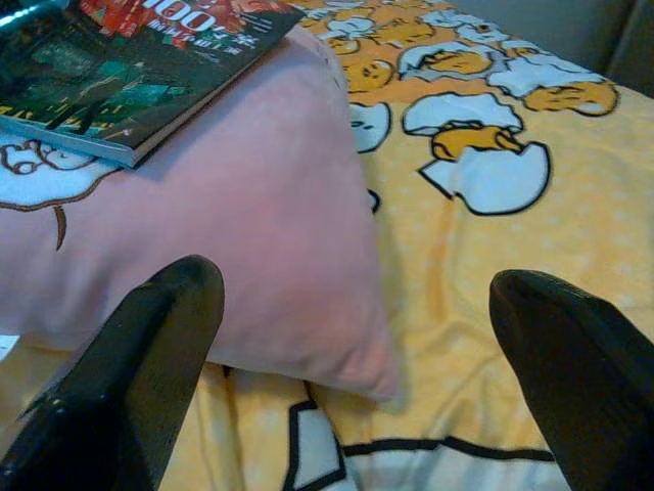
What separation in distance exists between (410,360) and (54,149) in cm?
21.9

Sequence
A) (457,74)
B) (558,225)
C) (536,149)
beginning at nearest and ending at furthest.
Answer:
(558,225) → (536,149) → (457,74)

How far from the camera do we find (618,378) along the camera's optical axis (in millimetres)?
62

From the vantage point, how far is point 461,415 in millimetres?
226

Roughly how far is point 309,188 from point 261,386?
11.1cm

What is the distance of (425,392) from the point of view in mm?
231

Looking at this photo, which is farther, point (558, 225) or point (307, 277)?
point (558, 225)

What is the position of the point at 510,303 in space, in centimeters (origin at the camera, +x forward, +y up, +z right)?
(9.3, -1.4, 4.2)

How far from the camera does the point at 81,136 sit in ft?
0.612

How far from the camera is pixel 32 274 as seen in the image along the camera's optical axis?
175 millimetres

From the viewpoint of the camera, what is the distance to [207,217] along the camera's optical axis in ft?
0.607

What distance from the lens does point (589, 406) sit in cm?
6.9

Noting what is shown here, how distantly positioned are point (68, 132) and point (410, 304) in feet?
0.713

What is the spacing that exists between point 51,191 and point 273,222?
3.84 inches

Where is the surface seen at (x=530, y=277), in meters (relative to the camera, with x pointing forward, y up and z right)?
(0.089, -0.008, 0.045)

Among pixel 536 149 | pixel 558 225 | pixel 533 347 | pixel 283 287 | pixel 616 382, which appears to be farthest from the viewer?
pixel 536 149

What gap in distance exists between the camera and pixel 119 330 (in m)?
0.066

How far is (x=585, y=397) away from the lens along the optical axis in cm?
6.9

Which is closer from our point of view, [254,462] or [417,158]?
[254,462]

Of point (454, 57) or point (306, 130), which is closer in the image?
point (306, 130)

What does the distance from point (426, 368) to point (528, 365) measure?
162mm

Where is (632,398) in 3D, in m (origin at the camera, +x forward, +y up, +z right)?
(0.060, -0.023, 0.045)

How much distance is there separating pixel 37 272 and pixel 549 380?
193mm
